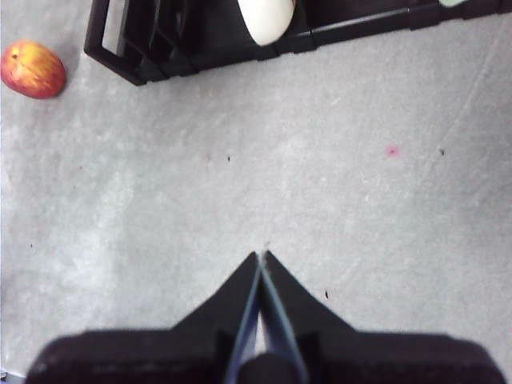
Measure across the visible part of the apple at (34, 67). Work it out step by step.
Physical span ≈ 7.0 cm
Opposite edges: (21, 94), (45, 47)
Span in the image = √((45 − 21)² + (94 − 47)²) = 53 px
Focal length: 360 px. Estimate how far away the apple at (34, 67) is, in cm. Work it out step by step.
Depth = focal length × physical span ÷ span in the image = 360 × 7.0 ÷ 53 = 47.5 cm
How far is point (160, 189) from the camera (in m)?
0.41
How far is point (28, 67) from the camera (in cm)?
46.1
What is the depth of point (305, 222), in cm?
33.3
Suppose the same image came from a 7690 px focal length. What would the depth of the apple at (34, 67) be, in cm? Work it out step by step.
Depth = focal length × physical span ÷ span in the image = 7690 × 7.0 ÷ 53 = 1015.7 cm
